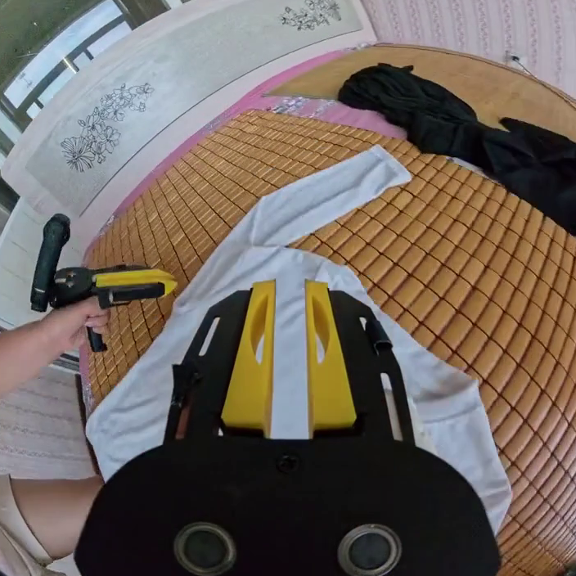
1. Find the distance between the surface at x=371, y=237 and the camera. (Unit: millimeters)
290 mm
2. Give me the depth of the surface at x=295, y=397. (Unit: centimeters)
23.9 cm
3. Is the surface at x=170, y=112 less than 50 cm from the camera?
no
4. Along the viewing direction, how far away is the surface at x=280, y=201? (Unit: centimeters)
37.8 cm
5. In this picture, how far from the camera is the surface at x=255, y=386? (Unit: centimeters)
6.8 cm
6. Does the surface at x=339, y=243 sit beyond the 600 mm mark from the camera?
no
